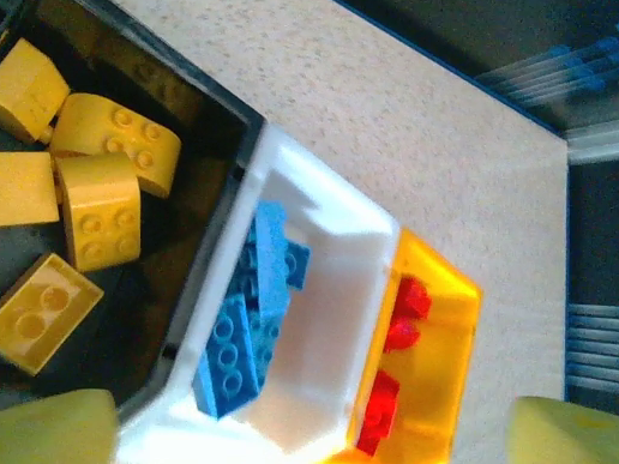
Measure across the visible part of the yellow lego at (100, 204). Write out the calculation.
True size ≈ 5.5 cm
Opposite edges: (91, 156), (113, 265)
Size in pixels = √((113 - 91)² + (265 - 156)²) = 111 px
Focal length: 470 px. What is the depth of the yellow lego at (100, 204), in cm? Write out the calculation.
Depth = focal length · true size / size in pixels = 470 · 5.5 / 111 = 23.3 cm
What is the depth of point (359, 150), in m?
0.402
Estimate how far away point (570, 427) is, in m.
0.074
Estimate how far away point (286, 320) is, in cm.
33.5
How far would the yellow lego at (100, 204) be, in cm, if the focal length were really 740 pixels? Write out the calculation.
Depth = focal length · true size / size in pixels = 740 · 5.5 / 111 = 36.7 cm
